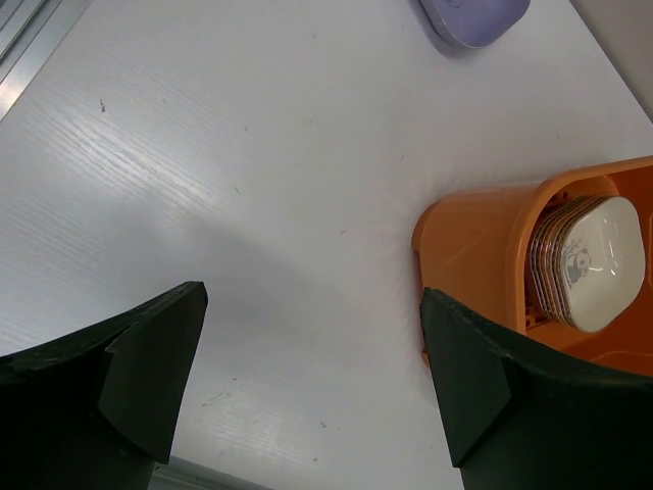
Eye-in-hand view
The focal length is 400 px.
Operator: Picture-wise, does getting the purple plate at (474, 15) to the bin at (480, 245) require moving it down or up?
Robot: down
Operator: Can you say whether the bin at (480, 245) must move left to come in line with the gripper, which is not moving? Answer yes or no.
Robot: yes
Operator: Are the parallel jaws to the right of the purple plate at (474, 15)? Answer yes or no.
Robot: no
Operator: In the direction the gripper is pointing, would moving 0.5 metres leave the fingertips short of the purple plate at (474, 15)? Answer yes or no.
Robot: no
